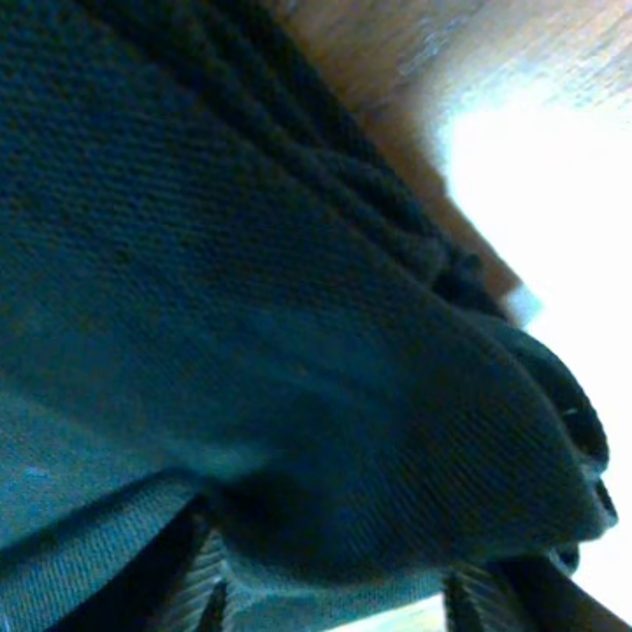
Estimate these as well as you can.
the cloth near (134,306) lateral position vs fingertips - 2.5 centimetres to the left.
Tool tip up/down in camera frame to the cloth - Up.
